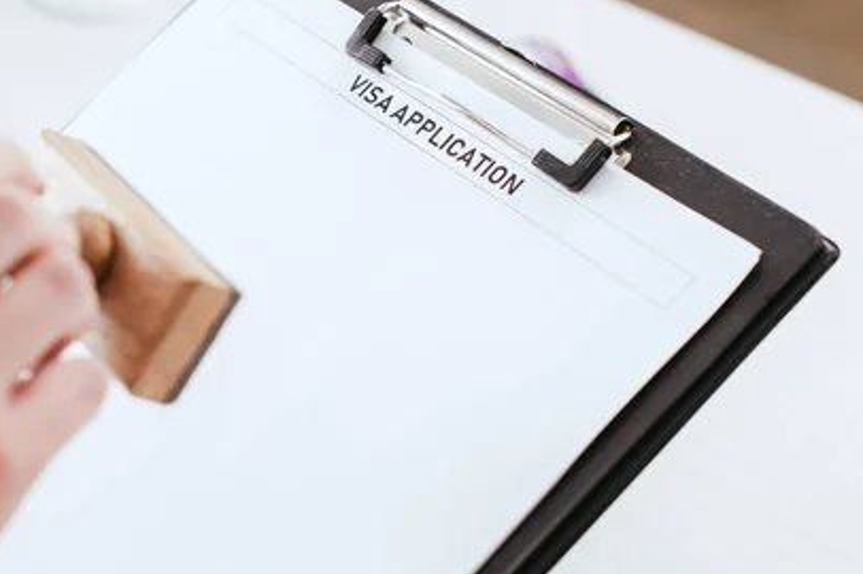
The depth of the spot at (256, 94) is 76.6 cm.
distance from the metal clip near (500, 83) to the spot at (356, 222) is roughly 6.7 cm
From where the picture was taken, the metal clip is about 72.9 cm away.
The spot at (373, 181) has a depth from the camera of 73.1 cm.
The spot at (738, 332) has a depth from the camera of 66.5 cm.
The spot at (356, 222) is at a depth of 72.6 cm.
